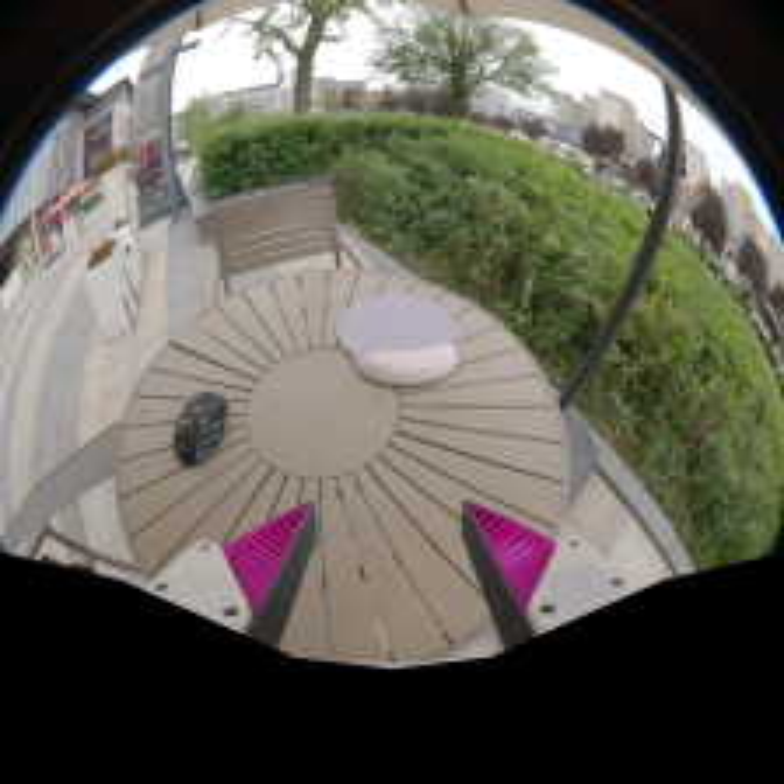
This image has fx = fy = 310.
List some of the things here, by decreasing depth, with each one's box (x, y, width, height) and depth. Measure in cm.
- brown slatted chair: [210, 178, 154, 116]; 94.7 cm
- purple mouse pad: [336, 294, 122, 91]; 56.8 cm

